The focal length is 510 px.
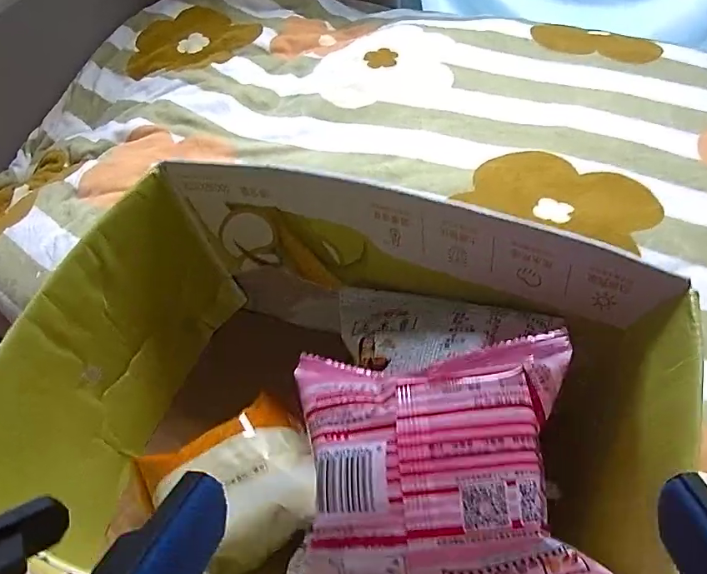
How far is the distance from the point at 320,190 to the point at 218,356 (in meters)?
0.16

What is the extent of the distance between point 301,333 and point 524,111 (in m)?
0.59

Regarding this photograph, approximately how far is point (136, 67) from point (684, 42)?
1289 mm

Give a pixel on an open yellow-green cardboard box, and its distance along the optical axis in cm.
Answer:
[53,365], 27.0 cm

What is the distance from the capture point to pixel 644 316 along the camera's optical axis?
0.19m

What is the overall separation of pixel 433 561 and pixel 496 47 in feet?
3.09

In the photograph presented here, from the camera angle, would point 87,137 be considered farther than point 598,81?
Yes

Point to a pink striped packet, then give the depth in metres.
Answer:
(438, 498), 0.148 metres

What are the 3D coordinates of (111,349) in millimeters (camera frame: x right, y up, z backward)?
(-159, -37, -305)

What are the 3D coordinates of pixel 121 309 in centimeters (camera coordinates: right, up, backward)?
(-15.2, -1.2, -30.9)

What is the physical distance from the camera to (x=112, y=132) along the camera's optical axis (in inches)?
34.16

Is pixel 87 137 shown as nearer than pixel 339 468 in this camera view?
No

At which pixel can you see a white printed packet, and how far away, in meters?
[420, 331], 0.236 meters

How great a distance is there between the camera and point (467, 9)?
4.036 feet

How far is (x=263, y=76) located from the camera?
95.9 centimetres

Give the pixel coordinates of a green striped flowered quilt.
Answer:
(689, 165)

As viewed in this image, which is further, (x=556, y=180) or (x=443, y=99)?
(x=443, y=99)

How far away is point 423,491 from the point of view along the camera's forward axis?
151 mm

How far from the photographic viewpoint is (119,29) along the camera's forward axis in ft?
3.46

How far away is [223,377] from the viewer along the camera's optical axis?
342mm

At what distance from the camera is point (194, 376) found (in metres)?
0.35
